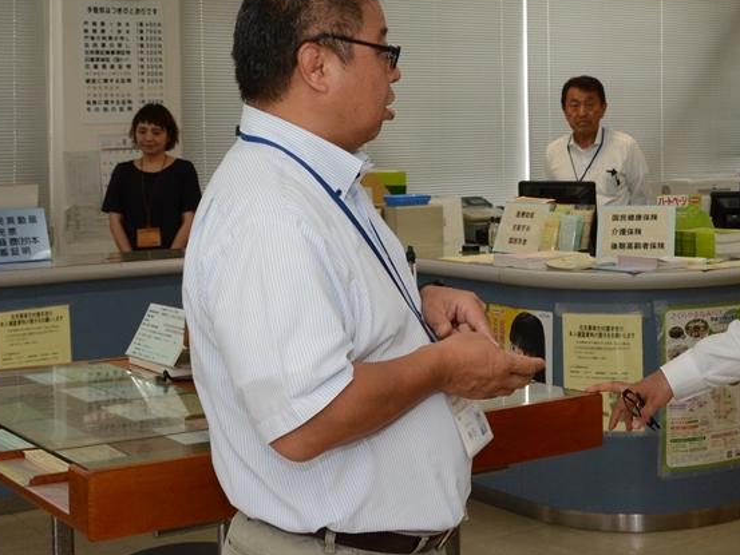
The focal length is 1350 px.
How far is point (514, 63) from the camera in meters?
10.1

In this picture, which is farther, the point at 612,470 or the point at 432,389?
the point at 612,470

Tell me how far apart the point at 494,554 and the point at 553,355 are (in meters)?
0.74

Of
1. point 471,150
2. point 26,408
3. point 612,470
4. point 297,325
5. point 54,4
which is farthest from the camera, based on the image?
point 471,150

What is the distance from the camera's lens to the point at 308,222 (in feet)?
5.41

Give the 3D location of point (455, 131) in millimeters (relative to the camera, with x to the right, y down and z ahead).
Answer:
(629, -1072, 9859)

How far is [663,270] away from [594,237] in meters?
0.59

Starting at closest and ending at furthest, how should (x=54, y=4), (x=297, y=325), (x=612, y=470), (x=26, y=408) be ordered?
(x=297, y=325)
(x=26, y=408)
(x=612, y=470)
(x=54, y=4)

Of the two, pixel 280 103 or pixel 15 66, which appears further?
pixel 15 66

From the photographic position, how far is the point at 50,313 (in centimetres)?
498

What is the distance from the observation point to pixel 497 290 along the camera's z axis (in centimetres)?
502

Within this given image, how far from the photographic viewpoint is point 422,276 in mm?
5382

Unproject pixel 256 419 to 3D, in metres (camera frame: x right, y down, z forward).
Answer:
(-0.14, 0.17, 1.64)

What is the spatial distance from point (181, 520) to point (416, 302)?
491 millimetres

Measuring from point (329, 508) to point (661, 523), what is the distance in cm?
328

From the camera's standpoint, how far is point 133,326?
5.17 m

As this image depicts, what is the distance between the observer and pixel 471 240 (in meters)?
7.31

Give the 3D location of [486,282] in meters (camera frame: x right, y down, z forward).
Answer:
(0.44, 0.02, 5.05)

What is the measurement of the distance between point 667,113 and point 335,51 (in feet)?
31.7

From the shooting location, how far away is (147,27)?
329 inches

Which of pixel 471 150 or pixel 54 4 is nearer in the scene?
pixel 54 4

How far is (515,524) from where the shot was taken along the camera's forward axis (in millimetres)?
4918

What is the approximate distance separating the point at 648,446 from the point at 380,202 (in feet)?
6.12
